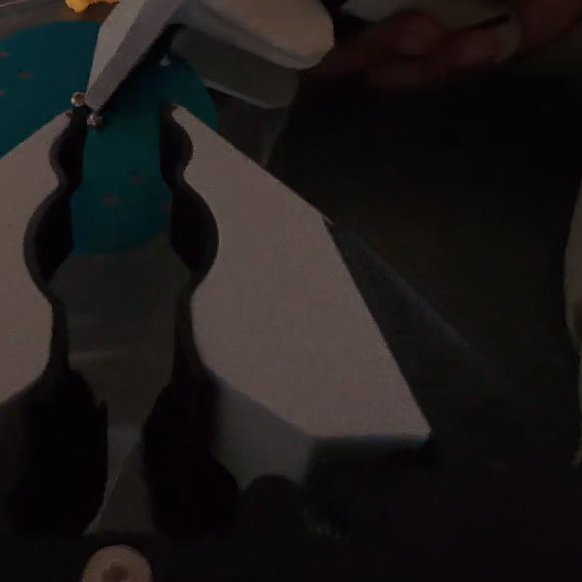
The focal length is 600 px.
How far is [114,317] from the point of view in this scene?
0.191 metres

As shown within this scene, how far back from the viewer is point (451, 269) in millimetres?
241

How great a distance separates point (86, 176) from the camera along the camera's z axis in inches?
5.88

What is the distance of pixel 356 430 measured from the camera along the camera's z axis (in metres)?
0.075
